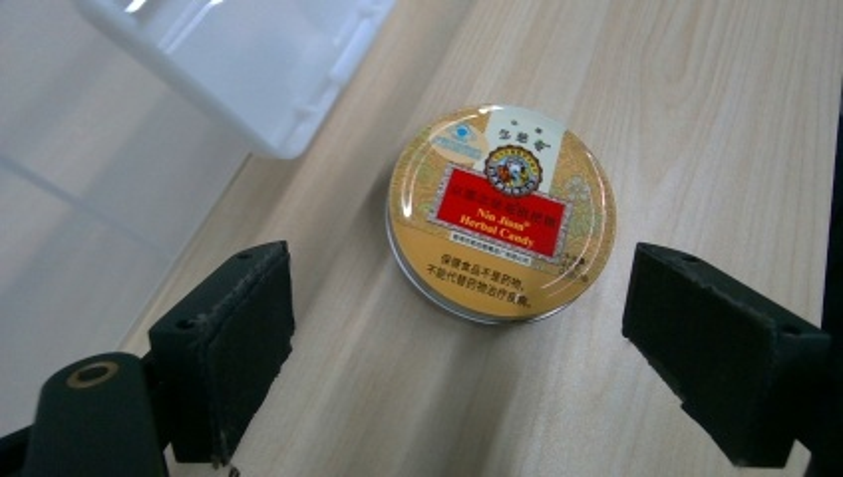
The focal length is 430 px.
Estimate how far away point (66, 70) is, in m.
0.17
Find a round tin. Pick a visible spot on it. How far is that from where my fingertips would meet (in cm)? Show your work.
Where the fingertips would meet: at (458, 267), depth: about 11.4 cm
Round tin: at (502, 203), depth: about 13.2 cm
Ahead = object depth - fingertip depth = 13.2 - 11.4 = 1.8 cm
Right of the fingertips: about 1.5 cm
Down from the fingertips: about -1.8 cm
Straight-line distance = sqrt(ahead^2 + right^2 + down^2) = sqrt(1.8^2 + 1.5^2 + (-1.8)^2) = 3.0 cm
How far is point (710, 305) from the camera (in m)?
0.07
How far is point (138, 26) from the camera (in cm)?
7.4
